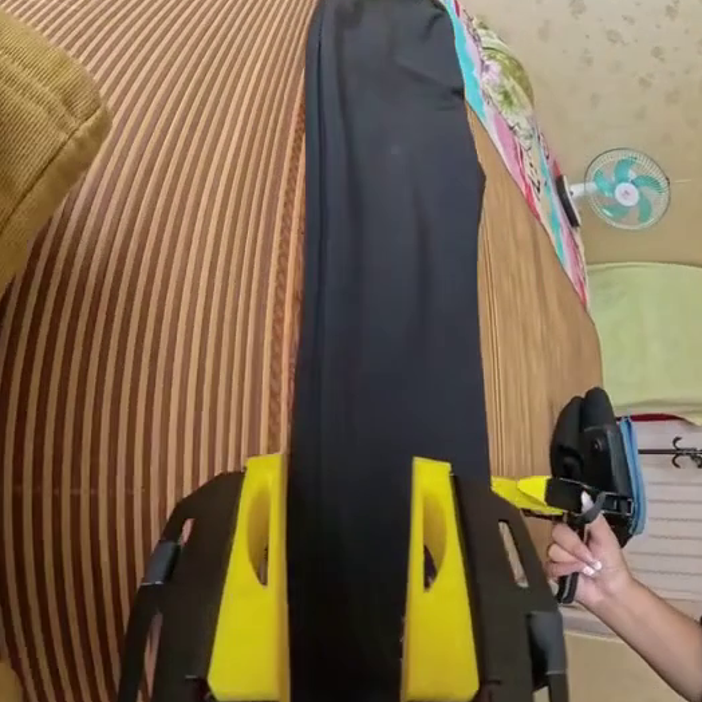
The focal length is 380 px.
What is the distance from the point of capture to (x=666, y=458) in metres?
1.886

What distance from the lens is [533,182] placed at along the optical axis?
99.0 cm

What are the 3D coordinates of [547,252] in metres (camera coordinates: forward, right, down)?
(0.894, 0.487, -0.276)

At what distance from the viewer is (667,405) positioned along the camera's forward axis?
1802mm

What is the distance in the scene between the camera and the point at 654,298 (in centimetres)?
191.9

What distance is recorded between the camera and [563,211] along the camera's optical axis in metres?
1.374

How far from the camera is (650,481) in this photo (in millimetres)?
1899

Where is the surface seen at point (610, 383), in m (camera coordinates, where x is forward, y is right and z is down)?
(1.938, 1.531, 0.097)

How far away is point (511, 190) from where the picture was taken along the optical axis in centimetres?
72.8

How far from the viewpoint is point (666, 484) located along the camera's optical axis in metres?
1.837

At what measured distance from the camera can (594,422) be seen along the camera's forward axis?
2.218ft

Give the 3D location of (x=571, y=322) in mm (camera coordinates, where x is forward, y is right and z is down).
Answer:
(1005, 632, -118)

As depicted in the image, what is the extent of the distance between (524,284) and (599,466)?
0.370 m
